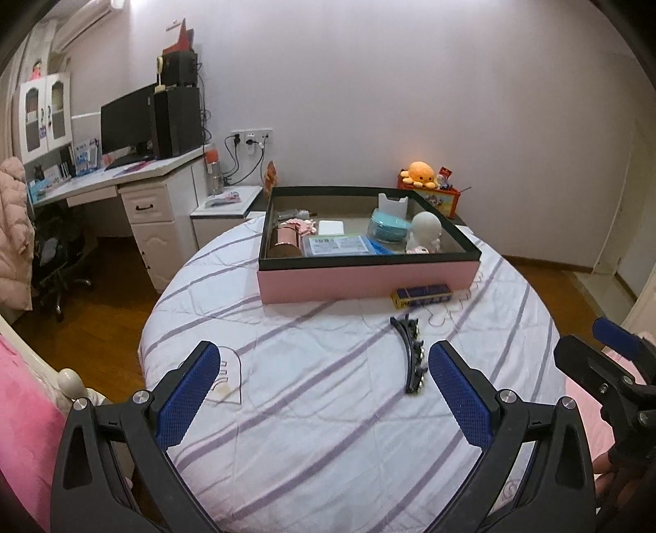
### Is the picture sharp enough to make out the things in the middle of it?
Yes, the items in the middle are reasonably clear.

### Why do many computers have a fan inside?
The fan moves air through the computer to keep its parts from overheating.

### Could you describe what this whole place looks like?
It looks like a bedroom with a rounded surface covered in white quilted fabric with purple-grey stripes, and an open box of small items sitting on it. Behind it, a white desk with a monitor and black speakers stands against a pale wall. The black jaws of a gripper with blue pads reach in from the bottom and the right.

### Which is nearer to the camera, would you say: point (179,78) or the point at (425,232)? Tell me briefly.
The point at (425,232), by the look of it.

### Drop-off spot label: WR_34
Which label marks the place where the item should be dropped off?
WR_34

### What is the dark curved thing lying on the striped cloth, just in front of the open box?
A dark hair claw clip

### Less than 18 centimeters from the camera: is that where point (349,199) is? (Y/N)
N

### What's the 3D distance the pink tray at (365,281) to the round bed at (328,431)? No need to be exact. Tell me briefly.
About 17 centimeters, straight-line.

